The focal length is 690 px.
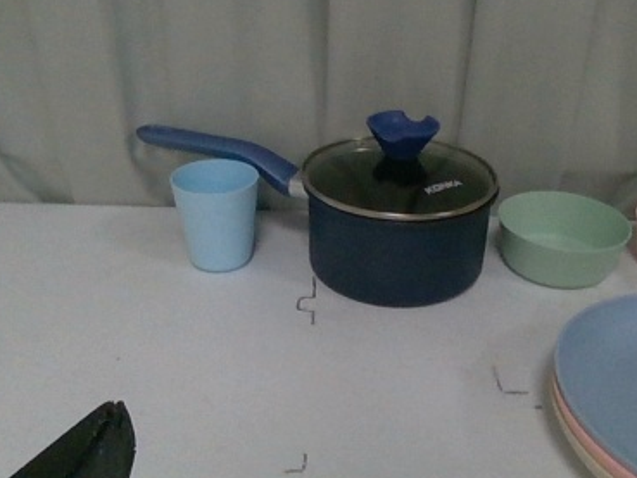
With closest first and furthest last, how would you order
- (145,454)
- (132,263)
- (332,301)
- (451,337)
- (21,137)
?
1. (145,454)
2. (451,337)
3. (332,301)
4. (132,263)
5. (21,137)

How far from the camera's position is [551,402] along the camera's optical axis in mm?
474

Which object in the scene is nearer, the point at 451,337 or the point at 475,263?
the point at 451,337

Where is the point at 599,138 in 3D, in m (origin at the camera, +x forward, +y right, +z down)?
(0.666, 0.274, -0.097)

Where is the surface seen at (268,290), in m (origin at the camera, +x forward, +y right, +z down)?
(0.600, -0.043, 0.045)

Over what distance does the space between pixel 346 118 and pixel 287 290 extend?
0.175 metres

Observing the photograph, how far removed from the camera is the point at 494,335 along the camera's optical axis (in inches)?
21.39

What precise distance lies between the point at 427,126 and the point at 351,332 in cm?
18.0

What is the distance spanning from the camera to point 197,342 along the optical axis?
535 mm

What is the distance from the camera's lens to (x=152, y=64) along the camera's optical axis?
2.093 ft

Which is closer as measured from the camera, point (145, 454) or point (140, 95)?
point (145, 454)

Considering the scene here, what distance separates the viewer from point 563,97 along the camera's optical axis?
2.064ft

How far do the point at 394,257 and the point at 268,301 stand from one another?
11.6 centimetres

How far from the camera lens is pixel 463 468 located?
42.1 centimetres

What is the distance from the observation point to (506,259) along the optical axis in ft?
2.064

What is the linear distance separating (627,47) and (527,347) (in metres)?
0.295

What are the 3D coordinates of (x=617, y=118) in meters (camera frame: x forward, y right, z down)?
(0.655, 0.286, -0.116)

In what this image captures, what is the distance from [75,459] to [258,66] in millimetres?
572

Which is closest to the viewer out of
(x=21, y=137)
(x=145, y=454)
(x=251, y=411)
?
(x=145, y=454)

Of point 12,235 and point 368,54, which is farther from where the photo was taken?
point 12,235

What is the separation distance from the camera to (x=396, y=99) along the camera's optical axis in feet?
2.106

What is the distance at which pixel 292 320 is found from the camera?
0.561 metres

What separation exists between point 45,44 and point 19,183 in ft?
0.549
